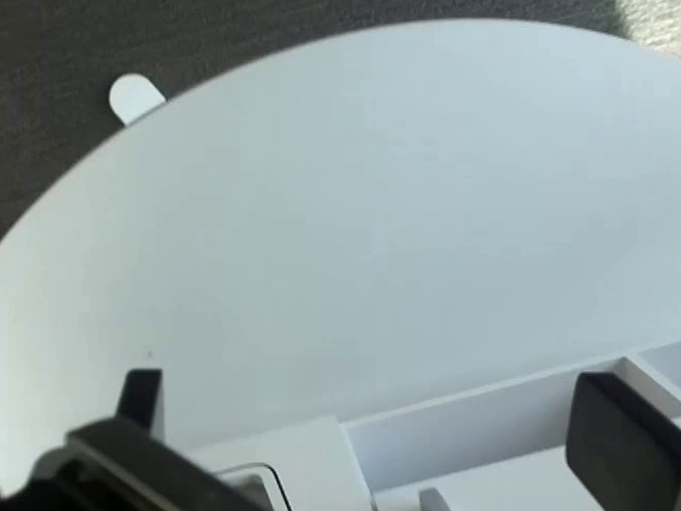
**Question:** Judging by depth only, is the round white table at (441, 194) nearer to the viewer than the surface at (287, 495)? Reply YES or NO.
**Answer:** NO

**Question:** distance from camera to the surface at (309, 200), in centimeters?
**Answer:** approximately 66.9 centimeters

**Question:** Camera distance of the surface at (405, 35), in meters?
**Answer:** approximately 0.642 meters

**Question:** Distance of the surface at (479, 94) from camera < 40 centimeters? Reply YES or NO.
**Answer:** NO

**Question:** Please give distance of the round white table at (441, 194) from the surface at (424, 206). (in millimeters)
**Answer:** approximately 18 millimeters

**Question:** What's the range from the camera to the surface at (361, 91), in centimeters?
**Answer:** approximately 64.8 centimeters

